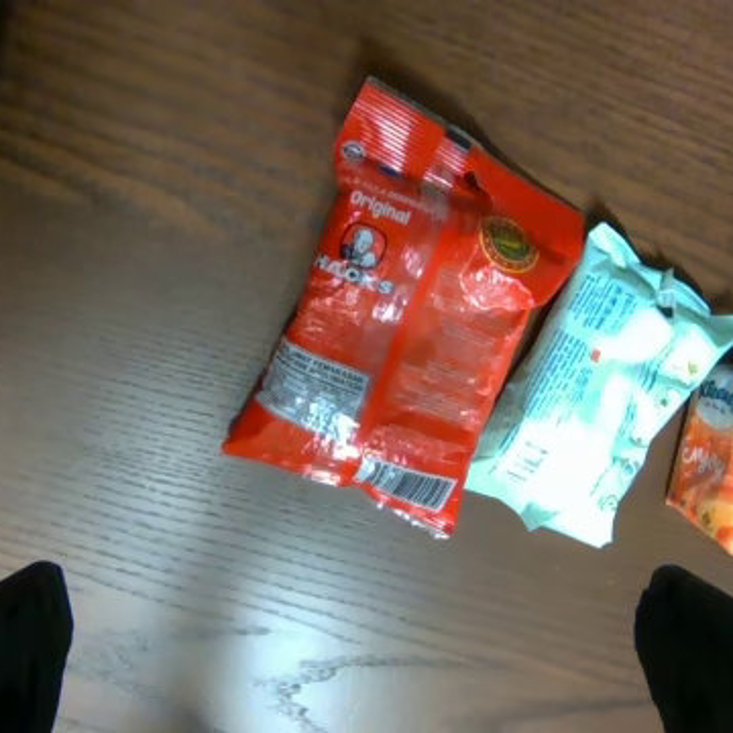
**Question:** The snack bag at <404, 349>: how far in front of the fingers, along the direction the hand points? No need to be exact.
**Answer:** 17 centimetres

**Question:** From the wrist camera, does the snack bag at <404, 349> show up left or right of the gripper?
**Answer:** right

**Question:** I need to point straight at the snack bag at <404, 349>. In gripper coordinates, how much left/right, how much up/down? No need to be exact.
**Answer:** 2 centimetres to the right, 4 centimetres down

